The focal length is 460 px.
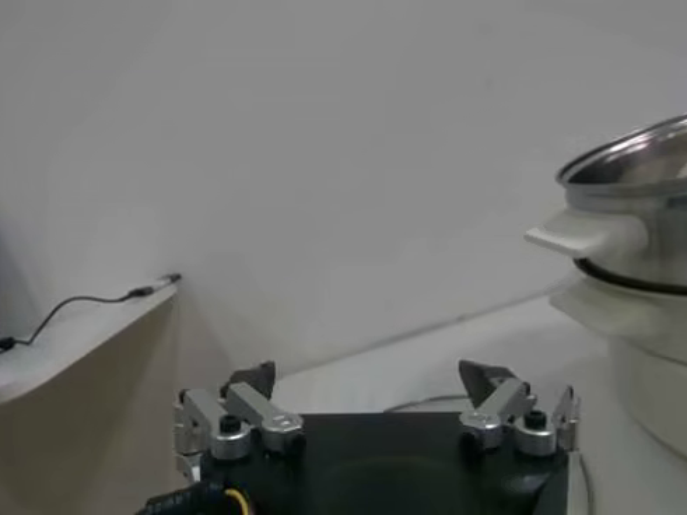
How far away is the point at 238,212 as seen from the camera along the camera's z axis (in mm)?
714

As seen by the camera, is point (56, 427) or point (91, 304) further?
point (56, 427)

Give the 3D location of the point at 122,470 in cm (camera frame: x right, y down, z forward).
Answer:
(-41.1, 39.6, 84.4)

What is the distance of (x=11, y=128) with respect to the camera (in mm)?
716

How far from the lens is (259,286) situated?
2.424 ft

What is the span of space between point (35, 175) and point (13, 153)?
0.048 m

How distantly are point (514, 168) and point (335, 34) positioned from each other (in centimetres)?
31.8

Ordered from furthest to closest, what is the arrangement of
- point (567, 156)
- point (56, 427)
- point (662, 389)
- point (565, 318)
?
1. point (56, 427)
2. point (567, 156)
3. point (565, 318)
4. point (662, 389)

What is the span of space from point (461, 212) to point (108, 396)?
0.684m

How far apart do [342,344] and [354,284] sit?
10.5 cm

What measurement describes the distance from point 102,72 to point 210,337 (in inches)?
17.35

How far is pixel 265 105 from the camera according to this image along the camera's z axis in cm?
67.3

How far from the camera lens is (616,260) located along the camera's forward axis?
1.045 feet

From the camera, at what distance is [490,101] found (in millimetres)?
646

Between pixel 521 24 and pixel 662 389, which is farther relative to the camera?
pixel 521 24

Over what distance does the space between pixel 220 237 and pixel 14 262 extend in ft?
1.198

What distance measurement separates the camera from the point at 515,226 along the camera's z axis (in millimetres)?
684

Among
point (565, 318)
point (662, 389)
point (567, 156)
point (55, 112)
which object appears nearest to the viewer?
point (662, 389)

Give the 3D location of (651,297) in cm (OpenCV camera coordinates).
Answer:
(20.0, 2.6, 29.5)

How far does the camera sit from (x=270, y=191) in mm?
702

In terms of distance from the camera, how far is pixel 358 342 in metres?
0.748

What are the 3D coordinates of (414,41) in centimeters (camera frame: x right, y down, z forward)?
(9.9, -29.9, 63.7)

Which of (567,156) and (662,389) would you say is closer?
(662,389)
